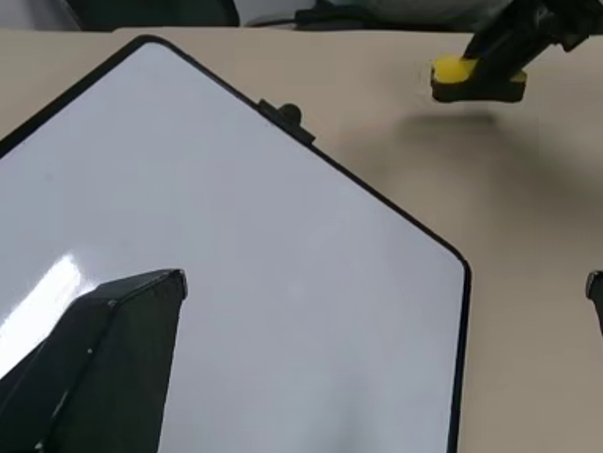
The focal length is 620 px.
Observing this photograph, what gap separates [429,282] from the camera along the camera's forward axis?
283 mm

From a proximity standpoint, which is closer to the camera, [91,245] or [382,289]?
[91,245]

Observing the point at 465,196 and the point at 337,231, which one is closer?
the point at 337,231

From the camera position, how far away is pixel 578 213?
354mm

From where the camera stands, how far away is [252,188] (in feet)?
0.837

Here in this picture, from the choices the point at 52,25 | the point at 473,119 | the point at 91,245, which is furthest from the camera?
the point at 52,25

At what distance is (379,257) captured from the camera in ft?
0.899

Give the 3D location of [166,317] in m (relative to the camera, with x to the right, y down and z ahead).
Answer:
(-0.021, 0.014, 0.096)

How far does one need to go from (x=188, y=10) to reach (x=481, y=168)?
700 mm

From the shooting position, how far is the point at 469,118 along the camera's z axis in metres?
0.459

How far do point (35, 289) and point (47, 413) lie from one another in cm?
13.2

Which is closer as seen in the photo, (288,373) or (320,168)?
(288,373)

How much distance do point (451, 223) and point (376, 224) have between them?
8.9cm

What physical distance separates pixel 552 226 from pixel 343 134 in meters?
0.172

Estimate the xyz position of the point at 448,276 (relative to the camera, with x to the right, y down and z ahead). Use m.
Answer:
(0.071, 0.024, 0.293)

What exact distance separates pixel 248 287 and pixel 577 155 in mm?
281

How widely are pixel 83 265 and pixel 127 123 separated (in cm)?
6.7

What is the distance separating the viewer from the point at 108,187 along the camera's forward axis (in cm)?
21.7

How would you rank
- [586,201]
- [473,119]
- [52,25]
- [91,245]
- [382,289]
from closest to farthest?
[91,245] < [382,289] < [586,201] < [473,119] < [52,25]

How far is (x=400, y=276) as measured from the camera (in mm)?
274

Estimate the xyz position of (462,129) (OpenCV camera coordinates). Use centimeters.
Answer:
(11.8, -7.1, 44.7)

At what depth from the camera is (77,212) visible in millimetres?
204

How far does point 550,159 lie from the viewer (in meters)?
0.404
